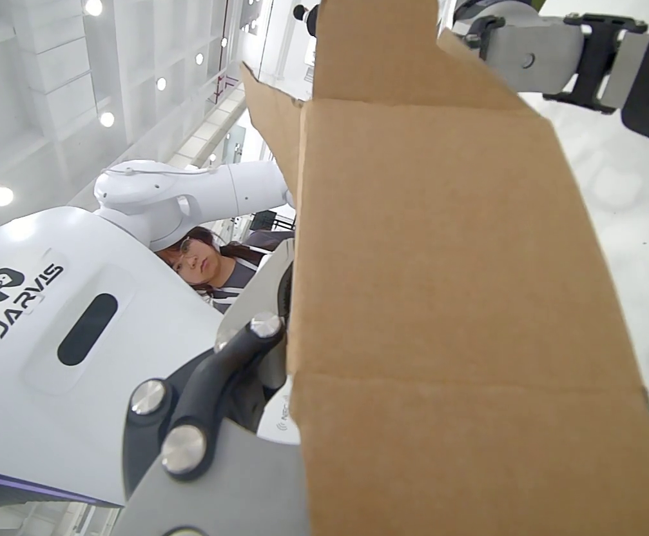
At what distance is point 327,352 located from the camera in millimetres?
64

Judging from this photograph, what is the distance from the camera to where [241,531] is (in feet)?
0.17

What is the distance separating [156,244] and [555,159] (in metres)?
0.52

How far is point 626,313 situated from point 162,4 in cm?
647.2

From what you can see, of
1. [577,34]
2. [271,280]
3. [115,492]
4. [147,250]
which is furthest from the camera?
[147,250]

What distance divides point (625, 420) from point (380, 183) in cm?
7.0

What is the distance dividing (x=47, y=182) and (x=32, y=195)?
0.851 ft

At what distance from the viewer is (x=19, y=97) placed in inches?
125.17

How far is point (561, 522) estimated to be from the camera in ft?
0.17

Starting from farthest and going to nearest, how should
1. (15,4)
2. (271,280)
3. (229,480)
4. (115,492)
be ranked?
(15,4) → (115,492) → (271,280) → (229,480)

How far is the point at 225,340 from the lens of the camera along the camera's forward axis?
0.281ft

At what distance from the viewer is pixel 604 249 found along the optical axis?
289mm

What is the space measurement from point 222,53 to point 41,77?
12.840ft

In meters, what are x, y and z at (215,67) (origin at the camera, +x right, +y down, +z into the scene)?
(-2.394, -4.331, 6.100)

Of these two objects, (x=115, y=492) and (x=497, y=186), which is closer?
(x=497, y=186)

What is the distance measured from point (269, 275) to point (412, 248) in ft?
0.18

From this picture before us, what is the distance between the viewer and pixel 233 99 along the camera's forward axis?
620.4cm

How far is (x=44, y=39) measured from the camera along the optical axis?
3044mm

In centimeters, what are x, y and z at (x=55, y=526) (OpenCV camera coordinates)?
(-395.3, 384.2, 425.7)

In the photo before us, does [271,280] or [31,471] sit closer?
[271,280]

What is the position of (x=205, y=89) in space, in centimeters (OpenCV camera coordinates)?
(-252.7, -373.6, 596.7)

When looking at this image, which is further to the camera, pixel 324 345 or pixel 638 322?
pixel 638 322

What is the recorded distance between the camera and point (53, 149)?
3.65m
